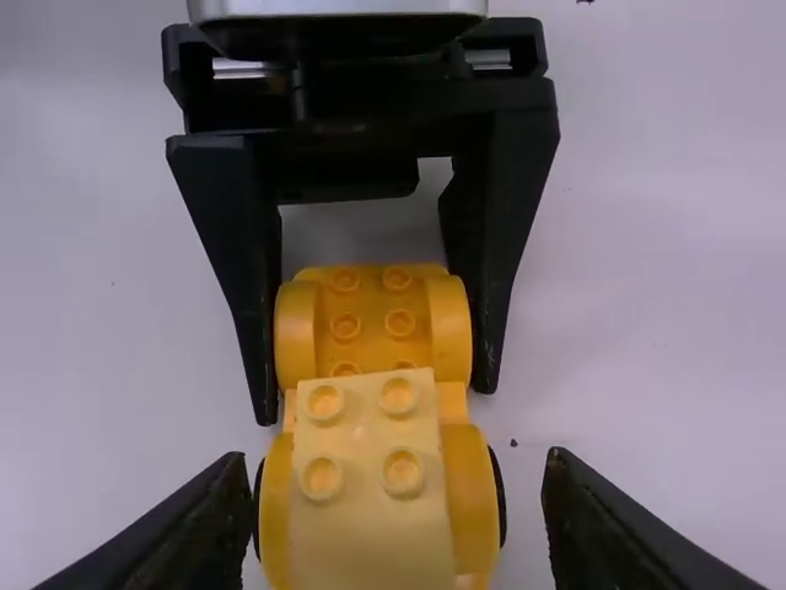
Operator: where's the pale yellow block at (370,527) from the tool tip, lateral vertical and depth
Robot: 0.2 inches left, 0.5 inches down, 0.1 inches back
